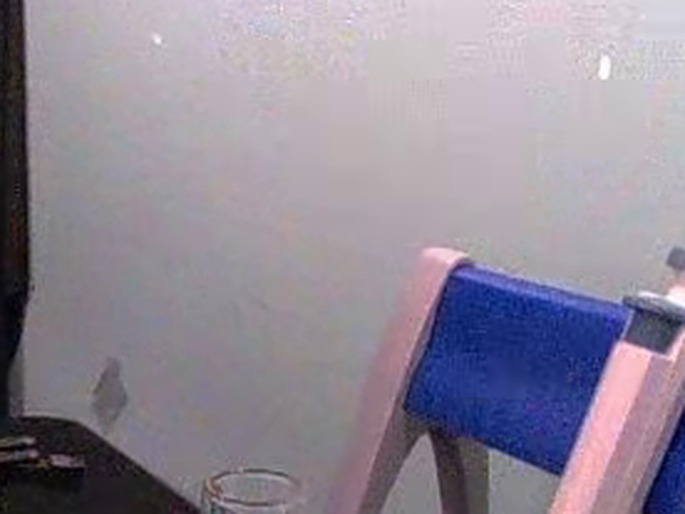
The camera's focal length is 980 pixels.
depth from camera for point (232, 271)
29.8 inches from the camera.
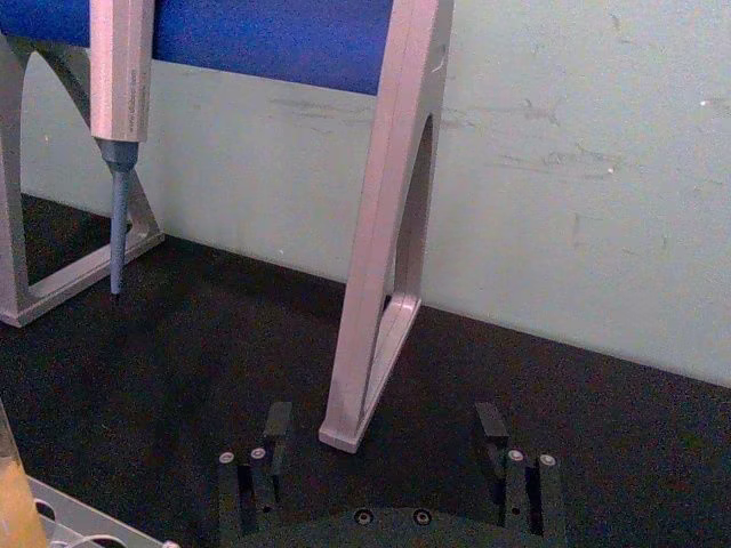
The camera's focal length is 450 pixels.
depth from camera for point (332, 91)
14.2 inches from the camera.
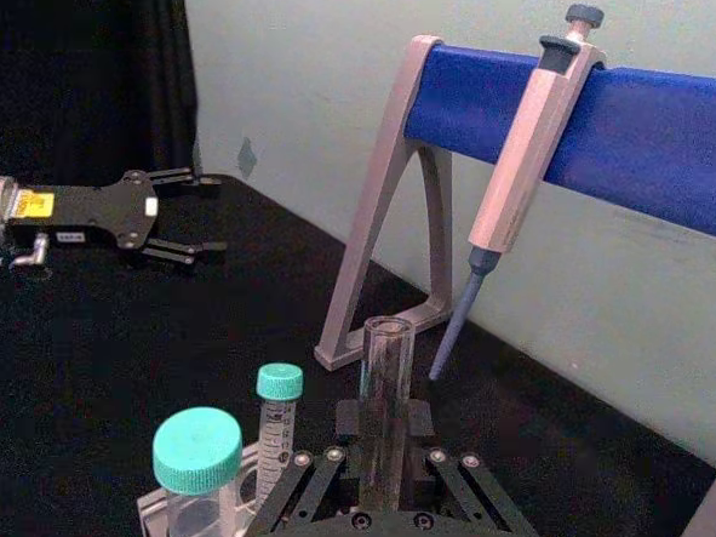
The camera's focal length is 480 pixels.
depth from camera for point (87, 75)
33.1 inches from the camera.
